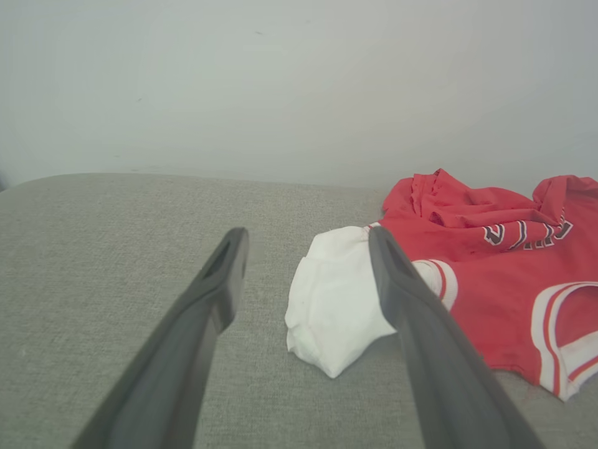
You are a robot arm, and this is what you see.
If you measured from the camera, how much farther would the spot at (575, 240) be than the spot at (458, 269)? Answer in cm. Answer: 8.1
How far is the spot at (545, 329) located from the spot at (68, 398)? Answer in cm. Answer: 30.0
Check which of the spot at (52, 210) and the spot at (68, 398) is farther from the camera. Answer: spot at (52, 210)
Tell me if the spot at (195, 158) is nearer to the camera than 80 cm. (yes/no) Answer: Yes.
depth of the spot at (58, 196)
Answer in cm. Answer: 34.5
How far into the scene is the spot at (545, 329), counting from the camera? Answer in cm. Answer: 20.1
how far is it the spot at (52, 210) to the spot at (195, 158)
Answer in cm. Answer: 29.6
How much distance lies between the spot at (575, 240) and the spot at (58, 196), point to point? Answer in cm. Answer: 55.7
